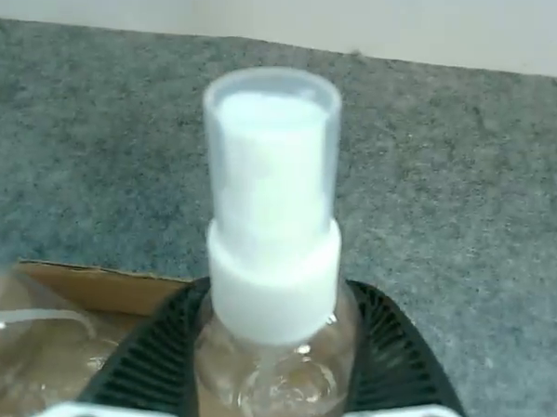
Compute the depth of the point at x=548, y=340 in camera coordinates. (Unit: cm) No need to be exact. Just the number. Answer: 18
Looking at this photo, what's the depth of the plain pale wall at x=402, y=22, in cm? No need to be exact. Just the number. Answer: 24
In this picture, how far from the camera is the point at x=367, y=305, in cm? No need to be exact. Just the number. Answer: 11
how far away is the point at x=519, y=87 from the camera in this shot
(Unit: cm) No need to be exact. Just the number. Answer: 25
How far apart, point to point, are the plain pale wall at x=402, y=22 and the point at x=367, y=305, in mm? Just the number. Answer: 193
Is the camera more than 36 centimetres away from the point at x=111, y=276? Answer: No
